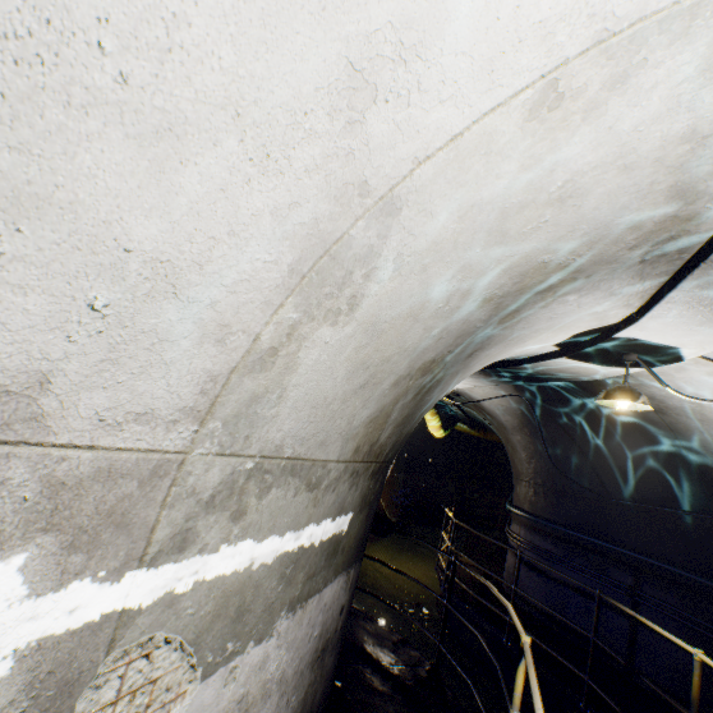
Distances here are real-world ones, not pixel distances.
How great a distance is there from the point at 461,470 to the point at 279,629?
18.0 m

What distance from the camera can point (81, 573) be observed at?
1.09 meters

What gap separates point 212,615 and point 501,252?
2054 millimetres

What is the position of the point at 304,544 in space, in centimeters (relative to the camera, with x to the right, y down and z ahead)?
(-30, 108, 230)

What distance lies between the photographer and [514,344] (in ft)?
12.0

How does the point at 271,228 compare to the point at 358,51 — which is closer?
the point at 358,51

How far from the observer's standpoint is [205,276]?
3.45 feet

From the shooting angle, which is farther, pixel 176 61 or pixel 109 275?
pixel 109 275

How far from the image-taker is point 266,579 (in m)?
1.99

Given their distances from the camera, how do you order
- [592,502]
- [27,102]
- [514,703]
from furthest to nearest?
1. [592,502]
2. [514,703]
3. [27,102]

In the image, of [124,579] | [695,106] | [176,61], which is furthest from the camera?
[695,106]

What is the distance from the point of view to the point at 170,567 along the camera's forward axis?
1.39m

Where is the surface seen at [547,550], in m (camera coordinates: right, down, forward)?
(3.38, 3.44, 7.06)

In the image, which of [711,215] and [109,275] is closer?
[109,275]

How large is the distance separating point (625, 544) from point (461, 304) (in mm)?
5894

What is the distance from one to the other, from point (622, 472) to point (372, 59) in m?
6.86

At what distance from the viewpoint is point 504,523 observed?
18.3 metres

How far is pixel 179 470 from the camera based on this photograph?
1.31 m

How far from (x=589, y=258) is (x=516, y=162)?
1189 mm

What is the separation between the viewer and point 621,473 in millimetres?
6035

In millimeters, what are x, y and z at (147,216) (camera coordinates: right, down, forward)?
(-433, -287, 864)

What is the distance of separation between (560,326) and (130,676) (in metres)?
3.58

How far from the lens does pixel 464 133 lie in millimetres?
1245
